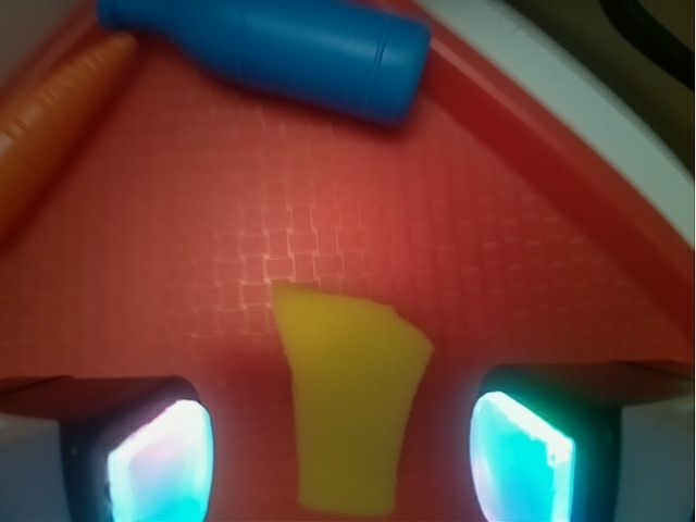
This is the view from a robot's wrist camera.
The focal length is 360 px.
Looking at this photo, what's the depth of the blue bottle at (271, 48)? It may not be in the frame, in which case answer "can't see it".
10.5 cm

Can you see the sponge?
yes

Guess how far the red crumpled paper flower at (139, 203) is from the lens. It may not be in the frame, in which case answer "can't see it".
can't see it

